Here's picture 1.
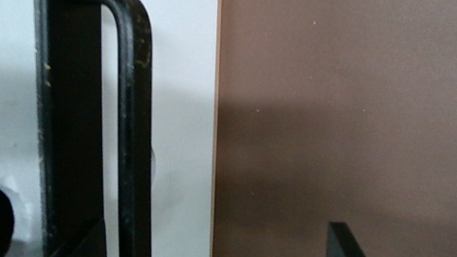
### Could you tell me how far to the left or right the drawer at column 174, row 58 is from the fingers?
left: 3.0 cm

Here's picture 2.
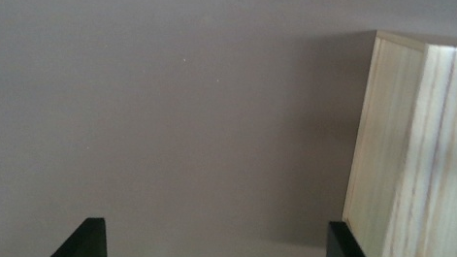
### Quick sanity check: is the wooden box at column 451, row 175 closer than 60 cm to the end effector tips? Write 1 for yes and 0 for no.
1

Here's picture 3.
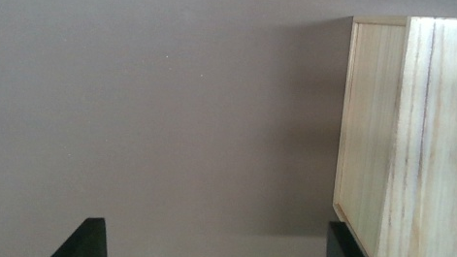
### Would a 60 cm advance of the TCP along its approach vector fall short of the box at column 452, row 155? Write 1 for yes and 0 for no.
0

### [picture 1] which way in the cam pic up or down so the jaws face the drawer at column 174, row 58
up

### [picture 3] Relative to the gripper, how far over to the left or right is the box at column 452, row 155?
right: 26.8 cm

